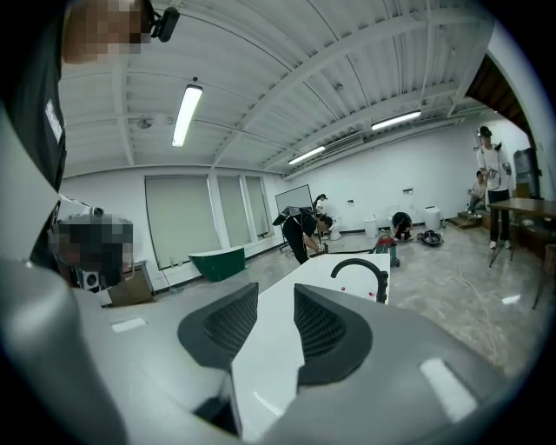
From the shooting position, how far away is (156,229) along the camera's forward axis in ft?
7.876

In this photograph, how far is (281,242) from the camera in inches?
189.79

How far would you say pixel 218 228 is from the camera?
130.90 inches

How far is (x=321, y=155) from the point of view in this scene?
3868 millimetres

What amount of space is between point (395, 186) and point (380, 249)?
2.735 m

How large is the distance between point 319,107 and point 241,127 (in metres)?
1.516

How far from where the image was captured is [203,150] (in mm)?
2671

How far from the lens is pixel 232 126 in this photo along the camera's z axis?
6.963 feet

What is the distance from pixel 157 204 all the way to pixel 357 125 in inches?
206.22

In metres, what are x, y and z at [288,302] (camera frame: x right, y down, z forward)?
(0.097, 0.600, 0.863)

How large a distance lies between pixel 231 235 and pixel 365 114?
446.1 cm

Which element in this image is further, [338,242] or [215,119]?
[338,242]

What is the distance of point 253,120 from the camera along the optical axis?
188.4 cm

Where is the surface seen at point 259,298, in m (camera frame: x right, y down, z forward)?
(-0.112, 0.549, 0.831)

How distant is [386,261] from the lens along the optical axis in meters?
0.852

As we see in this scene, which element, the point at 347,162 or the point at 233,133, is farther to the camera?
the point at 347,162

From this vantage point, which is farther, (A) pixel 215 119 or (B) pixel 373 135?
(B) pixel 373 135

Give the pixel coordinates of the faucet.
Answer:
(360, 265)
